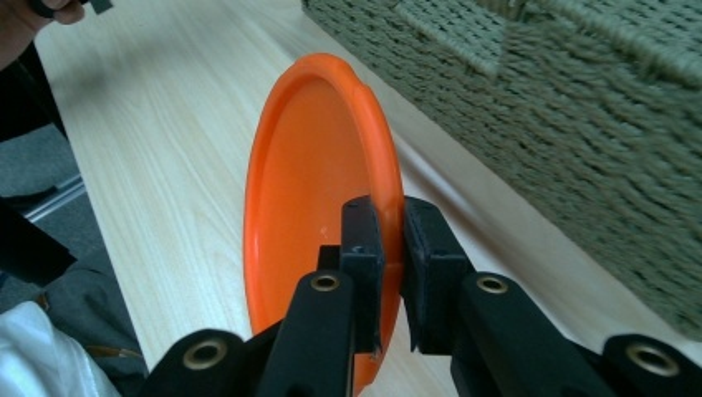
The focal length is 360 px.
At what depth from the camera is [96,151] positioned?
1.045 feet

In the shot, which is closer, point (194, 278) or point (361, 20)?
point (194, 278)

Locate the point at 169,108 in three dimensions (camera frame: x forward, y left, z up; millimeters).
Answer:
(327, 165, 82)

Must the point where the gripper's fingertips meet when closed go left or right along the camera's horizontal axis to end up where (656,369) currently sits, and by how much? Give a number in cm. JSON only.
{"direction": "right", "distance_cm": 3.6}

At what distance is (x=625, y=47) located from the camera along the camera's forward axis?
123mm

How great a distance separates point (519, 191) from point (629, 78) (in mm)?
105

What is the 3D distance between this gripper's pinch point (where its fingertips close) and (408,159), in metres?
0.15

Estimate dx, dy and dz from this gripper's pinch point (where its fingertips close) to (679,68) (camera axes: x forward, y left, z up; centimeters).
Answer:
(0.1, -9.6, 4.8)

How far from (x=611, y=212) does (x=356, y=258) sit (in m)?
0.16

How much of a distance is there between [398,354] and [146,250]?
7.60 inches

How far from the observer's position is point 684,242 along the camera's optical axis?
14.8cm

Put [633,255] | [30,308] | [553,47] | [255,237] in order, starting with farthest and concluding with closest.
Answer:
1. [30,308]
2. [255,237]
3. [633,255]
4. [553,47]

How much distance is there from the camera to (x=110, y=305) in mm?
350

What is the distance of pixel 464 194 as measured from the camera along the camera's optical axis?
23.6 centimetres

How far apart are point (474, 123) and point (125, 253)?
26.2 centimetres

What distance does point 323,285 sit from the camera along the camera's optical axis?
2.83 inches

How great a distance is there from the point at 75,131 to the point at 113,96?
0.156 ft

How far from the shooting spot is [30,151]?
1.34 metres

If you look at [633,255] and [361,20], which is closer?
[633,255]

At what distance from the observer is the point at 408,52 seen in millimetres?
240

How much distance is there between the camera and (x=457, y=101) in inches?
8.84

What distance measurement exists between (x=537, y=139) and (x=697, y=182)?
0.07 meters

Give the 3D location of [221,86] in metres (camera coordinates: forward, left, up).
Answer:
(0.327, 0.118, 0.102)

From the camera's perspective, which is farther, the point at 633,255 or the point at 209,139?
the point at 209,139

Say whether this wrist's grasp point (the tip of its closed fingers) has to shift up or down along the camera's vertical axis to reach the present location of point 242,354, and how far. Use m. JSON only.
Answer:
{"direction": "down", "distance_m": 0.019}

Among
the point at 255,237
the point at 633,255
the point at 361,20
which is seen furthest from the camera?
the point at 361,20

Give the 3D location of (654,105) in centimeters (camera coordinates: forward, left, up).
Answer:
(12.6, -10.7, 3.3)
